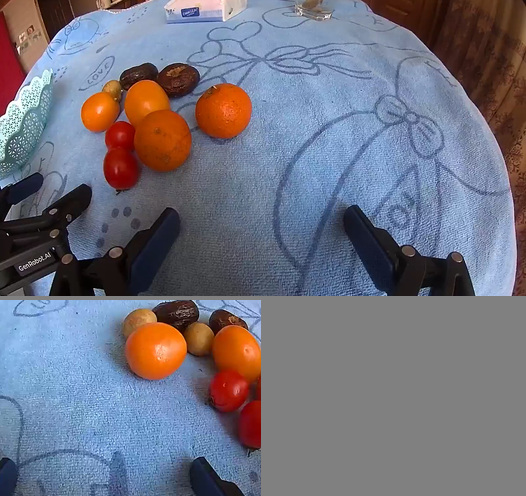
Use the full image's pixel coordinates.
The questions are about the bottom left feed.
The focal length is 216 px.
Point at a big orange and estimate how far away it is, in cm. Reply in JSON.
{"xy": [155, 350], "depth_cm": 12.1}
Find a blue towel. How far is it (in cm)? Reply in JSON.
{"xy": [68, 388], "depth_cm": 13.9}
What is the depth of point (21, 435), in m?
0.120
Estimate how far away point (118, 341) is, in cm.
16.4
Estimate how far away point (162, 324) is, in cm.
12.8
